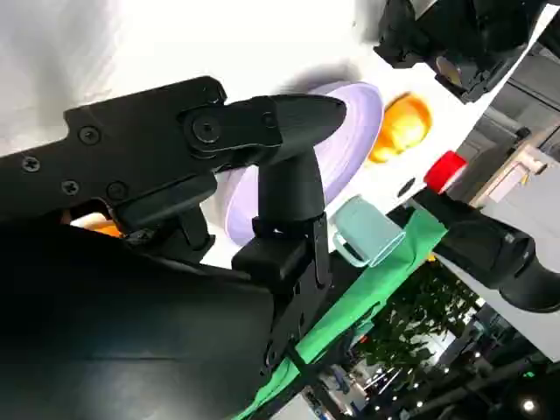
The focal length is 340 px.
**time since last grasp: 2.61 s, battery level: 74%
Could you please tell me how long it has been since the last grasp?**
2.61 s

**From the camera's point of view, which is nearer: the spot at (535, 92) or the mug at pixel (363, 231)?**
The mug at pixel (363, 231)

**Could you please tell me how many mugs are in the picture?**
There is one mug in the picture.

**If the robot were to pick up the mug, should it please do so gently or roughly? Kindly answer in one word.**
Gently

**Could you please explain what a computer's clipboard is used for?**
It temporarily holds copied or cut data so that it can be pasted elsewhere.

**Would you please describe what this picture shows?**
A black robot gripper is over a white table holding a pale purple plate, a light blue-green mug and a shiny orange-yellow object, with a green strip of material and plants beyond.

